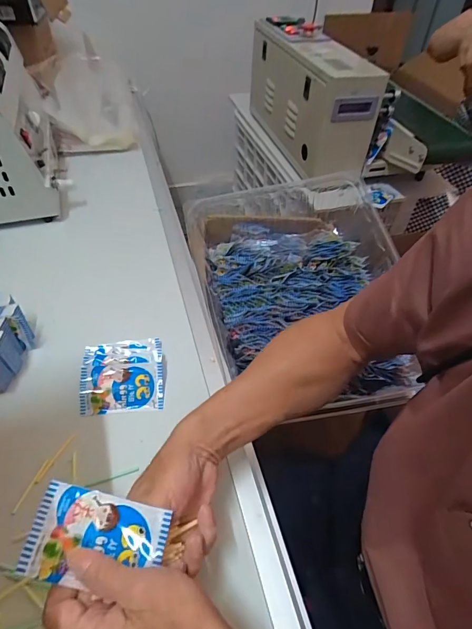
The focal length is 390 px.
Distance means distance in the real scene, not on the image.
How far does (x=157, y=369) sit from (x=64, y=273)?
45.8 cm

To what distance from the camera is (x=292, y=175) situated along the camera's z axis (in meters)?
1.151

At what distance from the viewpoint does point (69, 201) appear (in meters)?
0.853

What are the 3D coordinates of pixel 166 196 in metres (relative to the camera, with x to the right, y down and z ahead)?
(-0.161, -0.271, 0.892)

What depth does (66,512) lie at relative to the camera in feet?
1.006

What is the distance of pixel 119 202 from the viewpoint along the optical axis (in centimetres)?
86.2

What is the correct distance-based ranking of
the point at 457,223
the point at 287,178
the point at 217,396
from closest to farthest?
the point at 457,223, the point at 217,396, the point at 287,178

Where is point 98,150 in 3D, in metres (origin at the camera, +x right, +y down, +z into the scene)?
(-0.367, -0.437, 1.034)

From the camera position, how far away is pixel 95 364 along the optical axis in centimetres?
51.1

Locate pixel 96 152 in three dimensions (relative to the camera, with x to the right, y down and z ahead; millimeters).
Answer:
(-372, -433, 1034)

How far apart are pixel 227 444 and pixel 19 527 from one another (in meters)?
0.236

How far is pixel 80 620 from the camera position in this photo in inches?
10.27

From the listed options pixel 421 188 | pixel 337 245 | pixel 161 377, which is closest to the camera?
pixel 161 377

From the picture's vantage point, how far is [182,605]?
26.2 cm

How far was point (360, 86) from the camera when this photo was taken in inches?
34.03

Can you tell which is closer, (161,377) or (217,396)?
(217,396)

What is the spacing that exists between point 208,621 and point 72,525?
0.409 ft

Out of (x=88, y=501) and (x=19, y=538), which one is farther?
(x=19, y=538)

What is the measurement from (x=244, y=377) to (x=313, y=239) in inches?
21.61

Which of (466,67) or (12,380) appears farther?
(466,67)

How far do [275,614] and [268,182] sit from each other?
3.836 feet

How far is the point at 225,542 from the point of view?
393mm

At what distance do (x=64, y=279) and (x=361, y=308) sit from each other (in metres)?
0.683
